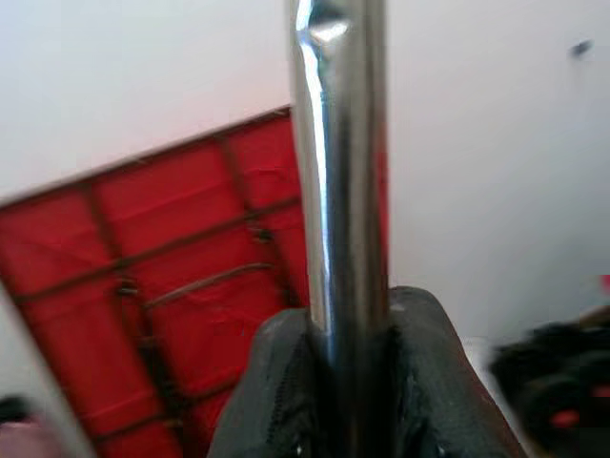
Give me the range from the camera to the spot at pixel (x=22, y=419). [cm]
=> 98.6cm
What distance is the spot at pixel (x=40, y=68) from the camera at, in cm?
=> 89.6cm
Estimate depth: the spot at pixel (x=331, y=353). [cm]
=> 7.3cm
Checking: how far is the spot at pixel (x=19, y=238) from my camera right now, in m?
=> 0.926m
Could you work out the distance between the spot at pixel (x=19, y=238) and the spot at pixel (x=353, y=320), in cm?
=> 110.1cm
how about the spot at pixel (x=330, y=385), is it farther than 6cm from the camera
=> yes
